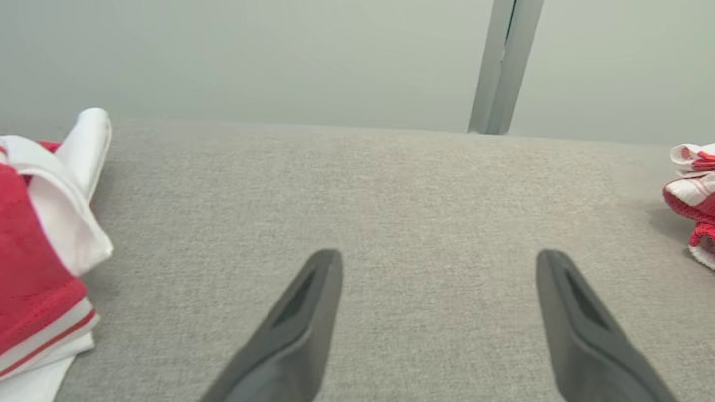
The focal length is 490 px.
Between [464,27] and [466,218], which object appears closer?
[466,218]

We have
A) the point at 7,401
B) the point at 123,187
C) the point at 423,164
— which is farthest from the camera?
the point at 423,164

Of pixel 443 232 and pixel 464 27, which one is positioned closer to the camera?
pixel 443 232

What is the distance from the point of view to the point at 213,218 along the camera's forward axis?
12.03 inches

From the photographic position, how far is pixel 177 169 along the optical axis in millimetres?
358

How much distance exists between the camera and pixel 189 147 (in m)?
0.390

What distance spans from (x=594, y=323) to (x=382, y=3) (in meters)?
0.667

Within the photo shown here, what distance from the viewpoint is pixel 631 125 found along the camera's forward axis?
81.4cm

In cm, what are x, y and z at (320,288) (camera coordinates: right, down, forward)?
(-0.7, 1.6, 9.0)

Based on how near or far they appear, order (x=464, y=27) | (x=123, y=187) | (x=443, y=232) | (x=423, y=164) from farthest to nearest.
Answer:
(x=464, y=27) → (x=423, y=164) → (x=123, y=187) → (x=443, y=232)

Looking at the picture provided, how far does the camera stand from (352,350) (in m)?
0.224

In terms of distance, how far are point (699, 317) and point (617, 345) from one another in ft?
0.778

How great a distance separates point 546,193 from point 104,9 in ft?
1.942

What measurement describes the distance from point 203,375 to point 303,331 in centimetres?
15.1

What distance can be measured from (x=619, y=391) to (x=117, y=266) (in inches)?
10.12

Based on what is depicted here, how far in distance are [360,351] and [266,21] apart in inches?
22.23

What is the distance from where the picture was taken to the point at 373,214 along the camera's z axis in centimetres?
31.8

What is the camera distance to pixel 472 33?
0.713 meters

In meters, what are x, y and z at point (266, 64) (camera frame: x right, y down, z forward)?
(-0.124, -0.189, 0.710)

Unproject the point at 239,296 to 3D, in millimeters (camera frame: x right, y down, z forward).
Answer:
(-59, 48, 250)

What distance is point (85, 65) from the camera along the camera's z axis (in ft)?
2.263

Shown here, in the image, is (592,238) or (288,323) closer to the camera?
(288,323)

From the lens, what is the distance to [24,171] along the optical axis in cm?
24.7
